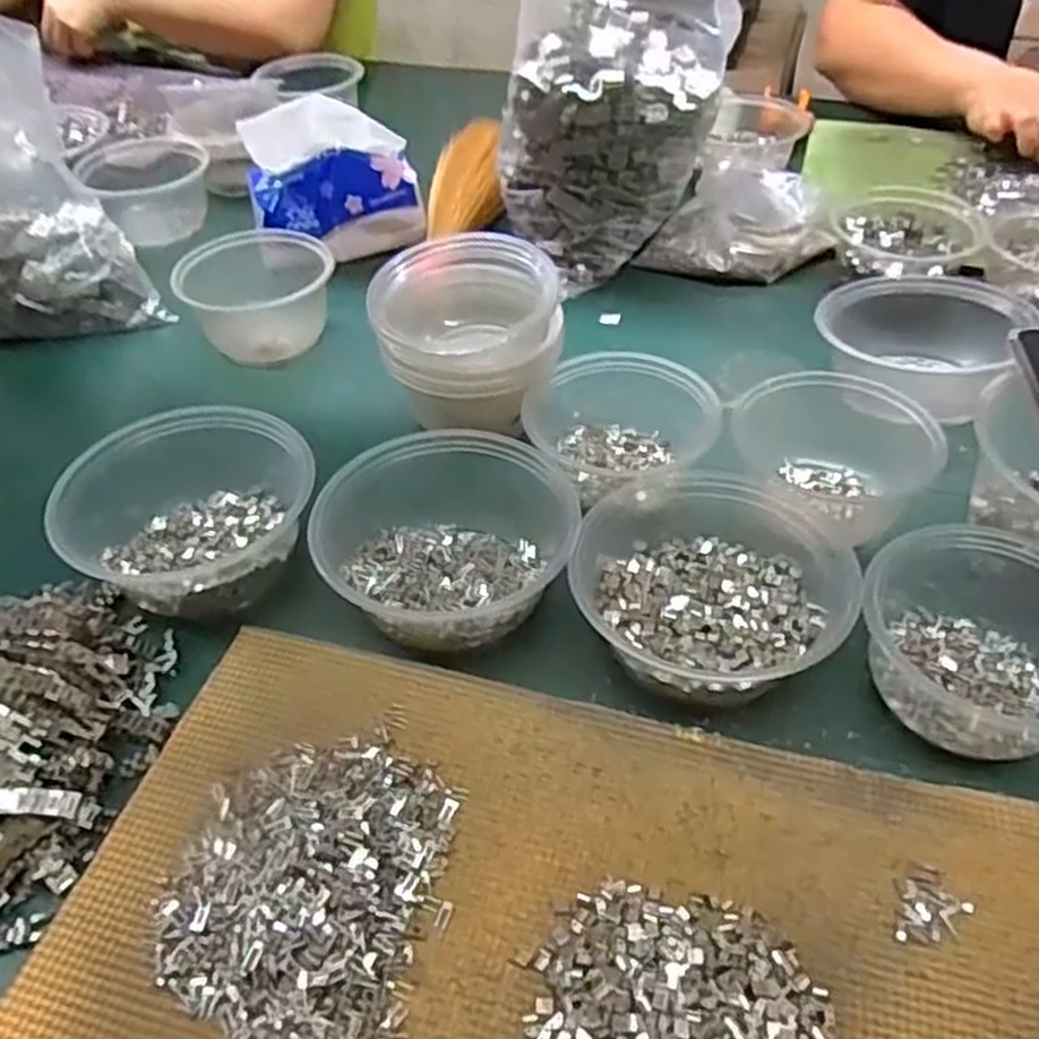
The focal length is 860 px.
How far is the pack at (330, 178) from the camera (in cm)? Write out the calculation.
Edge pixels: (309, 93), (352, 261)
True size ≈ 14.5 cm
Size in the image = sqrt((352 - 309)^2 + (261 - 93)^2) = 173 px
Depth = focal length * true size / size in the image = 860 * 14.5 / 173 = 72.1 cm
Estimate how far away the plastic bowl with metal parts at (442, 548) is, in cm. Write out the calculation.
Edge pixels: (306, 537), (577, 537)
True size ≈ 14.7 cm
Size in the image = 577 - 306 = 271 px
Depth = focal length * true size / size in the image = 860 * 14.7 / 271 = 46.6 cm
